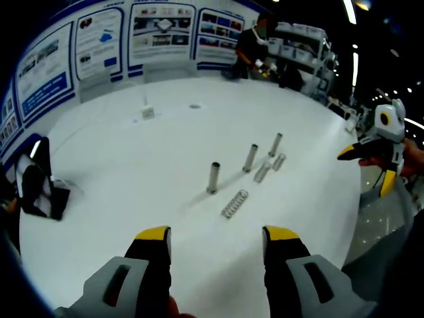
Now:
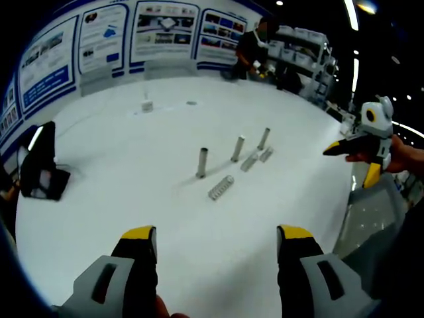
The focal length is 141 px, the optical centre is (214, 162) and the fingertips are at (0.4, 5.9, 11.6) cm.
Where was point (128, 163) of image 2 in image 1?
[131, 178]
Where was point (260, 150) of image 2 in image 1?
[271, 156]
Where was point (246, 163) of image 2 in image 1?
[259, 173]
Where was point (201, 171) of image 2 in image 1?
[212, 186]
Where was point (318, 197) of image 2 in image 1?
[332, 204]
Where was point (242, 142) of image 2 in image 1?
[255, 150]
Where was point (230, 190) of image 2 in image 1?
[245, 206]
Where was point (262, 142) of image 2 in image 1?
[273, 148]
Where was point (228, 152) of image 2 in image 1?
[239, 162]
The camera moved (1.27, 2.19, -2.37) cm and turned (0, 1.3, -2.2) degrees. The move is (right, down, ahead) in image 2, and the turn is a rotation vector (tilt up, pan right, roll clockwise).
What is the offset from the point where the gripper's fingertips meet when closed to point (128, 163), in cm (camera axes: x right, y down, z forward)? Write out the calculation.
Same point in image 1: (131, 178)
Lens distortion: too large to triangulate
Estimated depth ≈ 23.6 cm
Right of the camera ≈ -16.5 cm
Down from the camera ≈ 0.2 cm
From the fingertips = (right, down, depth) - fingertips = (-16.5, 0.2, 23.6) - (0.4, 5.9, 11.6) = (-16.9, -5.7, 12.0) cm
Is that point where the fingertips would close? no
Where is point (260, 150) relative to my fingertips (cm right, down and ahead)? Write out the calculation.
Same point in image 1: (271, 156)
Lens distortion: small
With the camera's turn undone = (271, 156) rotated by (0, -1.3, 2.2) degrees = (267, 158)
Disparity in y = 158 - 150 = 8 px, too small to triangulate
Estimated depth ≈ 33.4 cm
Right of the camera ≈ 11.3 cm
Down from the camera ≈ -3.0 cm
From the fingertips = (right, down, depth) - fingertips = (11.3, -3.0, 33.4) - (0.4, 5.9, 11.6) = (10.9, -8.9, 21.8) cm
Is that point where the fingertips would close? no
